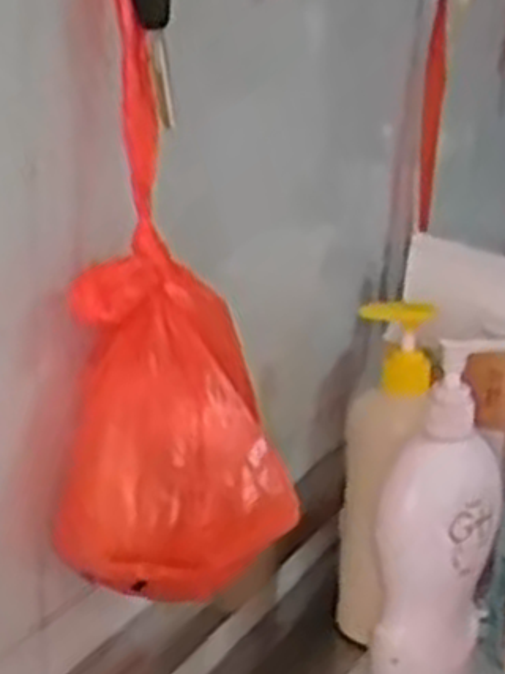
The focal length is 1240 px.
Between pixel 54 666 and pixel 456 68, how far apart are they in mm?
818

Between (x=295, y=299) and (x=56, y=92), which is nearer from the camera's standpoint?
(x=56, y=92)

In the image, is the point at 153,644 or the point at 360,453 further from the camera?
the point at 360,453

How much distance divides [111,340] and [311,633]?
36.1 centimetres

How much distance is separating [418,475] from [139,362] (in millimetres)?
209

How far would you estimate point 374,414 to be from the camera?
2.484 ft

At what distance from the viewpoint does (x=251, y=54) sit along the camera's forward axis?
704 millimetres

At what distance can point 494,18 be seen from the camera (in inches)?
46.38

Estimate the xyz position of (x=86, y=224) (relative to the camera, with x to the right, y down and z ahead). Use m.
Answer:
(-0.071, -0.047, 0.541)

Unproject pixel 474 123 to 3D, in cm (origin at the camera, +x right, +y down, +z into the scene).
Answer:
(21.5, -20.4, 122.9)

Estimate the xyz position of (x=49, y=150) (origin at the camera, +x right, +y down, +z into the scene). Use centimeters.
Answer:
(-8.2, -7.4, 51.6)

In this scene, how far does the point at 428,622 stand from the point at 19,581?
0.246m

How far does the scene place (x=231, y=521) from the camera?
0.517m

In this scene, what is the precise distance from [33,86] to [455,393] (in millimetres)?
282

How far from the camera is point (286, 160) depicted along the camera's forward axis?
994 mm

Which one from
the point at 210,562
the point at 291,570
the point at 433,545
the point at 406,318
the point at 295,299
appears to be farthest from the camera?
the point at 295,299

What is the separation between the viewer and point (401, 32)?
3.054ft

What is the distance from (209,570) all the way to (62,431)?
0.094 metres

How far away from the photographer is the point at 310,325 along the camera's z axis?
0.961 metres

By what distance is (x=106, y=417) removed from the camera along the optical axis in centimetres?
51.4

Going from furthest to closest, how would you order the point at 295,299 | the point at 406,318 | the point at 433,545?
1. the point at 295,299
2. the point at 406,318
3. the point at 433,545

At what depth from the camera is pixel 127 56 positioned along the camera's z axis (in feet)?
1.735
